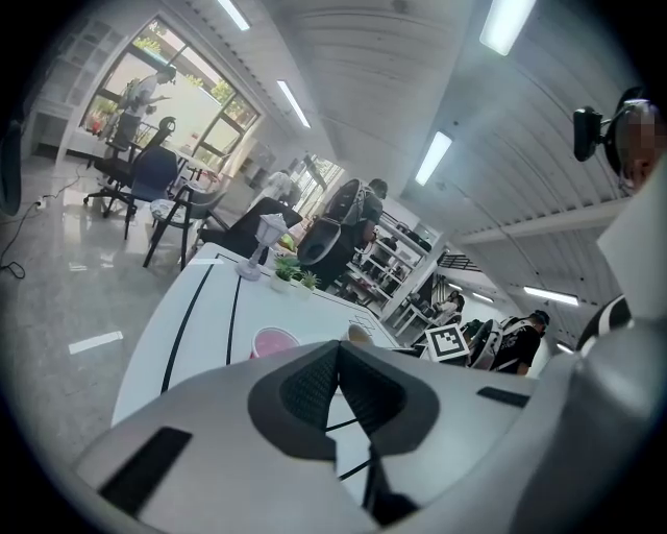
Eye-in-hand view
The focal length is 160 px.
Query: Which object has the greater depth, the pink cup or the surface at <380, 317>? If something is missing from the image, reply "None".
Result: surface at <380, 317>
Query: What depth would a depth sensor at the camera report for the surface at <447, 352> in mm? Roughly is fine.
Result: 215
